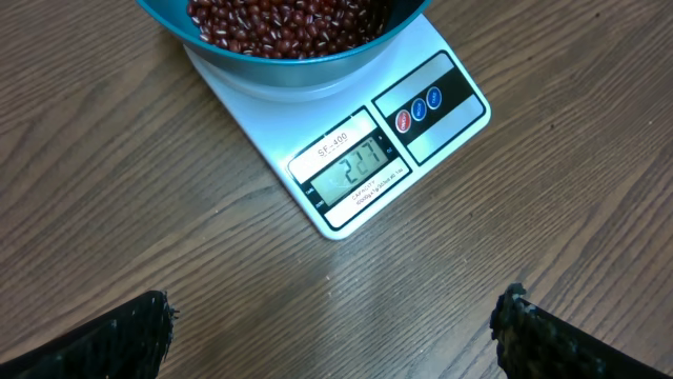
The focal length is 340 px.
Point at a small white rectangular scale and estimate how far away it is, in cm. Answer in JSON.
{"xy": [349, 143], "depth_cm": 22.7}
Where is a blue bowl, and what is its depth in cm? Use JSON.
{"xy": [279, 73], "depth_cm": 15.8}
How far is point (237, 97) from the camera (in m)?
0.221
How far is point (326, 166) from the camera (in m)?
0.224
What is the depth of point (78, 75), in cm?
23.5
